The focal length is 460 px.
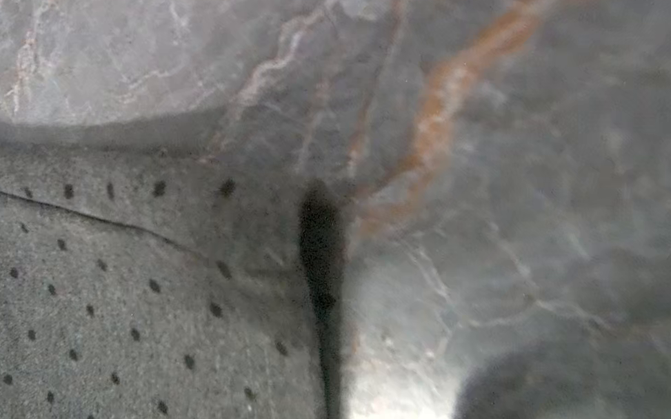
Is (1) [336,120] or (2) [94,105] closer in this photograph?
(1) [336,120]

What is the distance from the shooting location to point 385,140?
0.321ft

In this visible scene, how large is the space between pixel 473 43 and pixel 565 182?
1.09 inches

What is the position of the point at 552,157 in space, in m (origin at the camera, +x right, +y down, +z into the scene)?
(0.037, -0.009, 0.087)

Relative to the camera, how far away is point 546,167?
8.7 cm

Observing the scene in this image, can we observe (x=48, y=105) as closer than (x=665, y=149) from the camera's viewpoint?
No

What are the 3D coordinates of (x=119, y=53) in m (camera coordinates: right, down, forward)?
(-0.062, -0.042, 0.124)

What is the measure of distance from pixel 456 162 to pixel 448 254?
0.02 m

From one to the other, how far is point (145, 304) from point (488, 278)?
0.09 metres

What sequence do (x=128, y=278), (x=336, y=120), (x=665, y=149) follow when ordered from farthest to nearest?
1. (x=128, y=278)
2. (x=336, y=120)
3. (x=665, y=149)

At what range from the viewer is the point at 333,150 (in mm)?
103

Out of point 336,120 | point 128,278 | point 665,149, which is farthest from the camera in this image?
point 128,278

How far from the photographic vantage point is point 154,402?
4.94 inches

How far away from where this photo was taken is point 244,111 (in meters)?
0.11

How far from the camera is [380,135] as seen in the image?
0.10m

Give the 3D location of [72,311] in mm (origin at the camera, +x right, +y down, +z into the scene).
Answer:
(-81, 29, 133)

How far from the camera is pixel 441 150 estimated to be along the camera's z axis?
0.09 m

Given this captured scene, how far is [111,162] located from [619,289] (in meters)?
0.12

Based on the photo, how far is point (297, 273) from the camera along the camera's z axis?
0.355ft

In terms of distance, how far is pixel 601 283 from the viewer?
3.46 inches

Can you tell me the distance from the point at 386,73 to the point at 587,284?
0.05m
